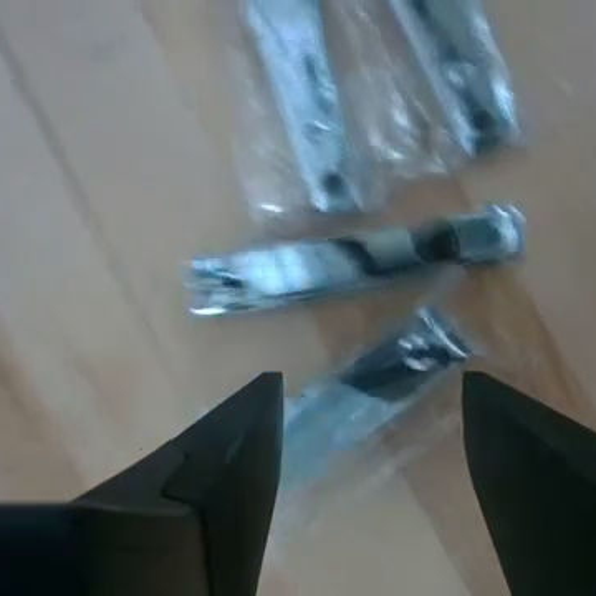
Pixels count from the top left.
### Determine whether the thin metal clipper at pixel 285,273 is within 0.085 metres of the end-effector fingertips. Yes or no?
Yes

